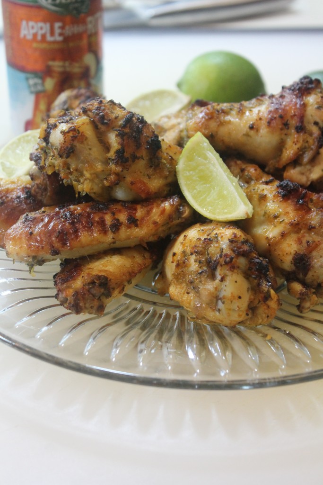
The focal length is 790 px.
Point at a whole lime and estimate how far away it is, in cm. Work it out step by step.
Pixel: (222, 78)
Edges: (182, 76), (262, 80)
Size in the image = sqrt((262 - 182)^2 + (80 - 76)^2) = 80 px
True size: about 5.8 cm
Distance from the camera = focal length * true size / size in the image = 790 * 5.8 / 80 = 57.3 cm
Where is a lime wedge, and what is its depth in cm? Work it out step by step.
Pixel: (210, 183)
Edges: (185, 146), (236, 220)
Size in the image = sqrt((236 - 185)^2 + (220 - 146)^2) = 90 px
True size: about 4.3 cm
Distance from the camera = focal length * true size / size in the image = 790 * 4.3 / 90 = 37.7 cm
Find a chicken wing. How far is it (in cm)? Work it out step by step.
Pixel: (93, 229)
Edges: (4, 242), (192, 211)
Size in the image = sqrt((192 - 4)^2 + (242 - 211)^2) = 191 px
True size: about 8.9 cm
Distance from the camera = focal length * true size / size in the image = 790 * 8.9 / 191 = 36.8 cm
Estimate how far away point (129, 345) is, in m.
0.349
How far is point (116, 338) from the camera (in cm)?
35.3
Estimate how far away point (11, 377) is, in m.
0.364
